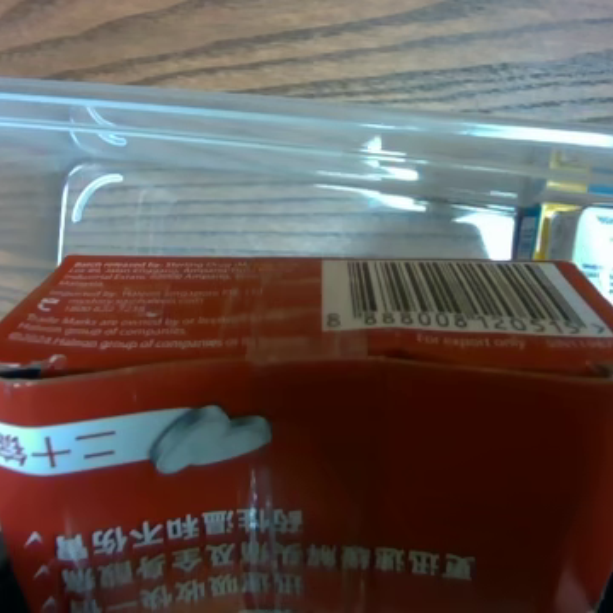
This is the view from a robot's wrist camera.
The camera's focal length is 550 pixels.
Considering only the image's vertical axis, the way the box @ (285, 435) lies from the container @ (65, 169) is down.
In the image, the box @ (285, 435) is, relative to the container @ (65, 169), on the right.
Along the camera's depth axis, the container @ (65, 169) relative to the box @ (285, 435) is farther.
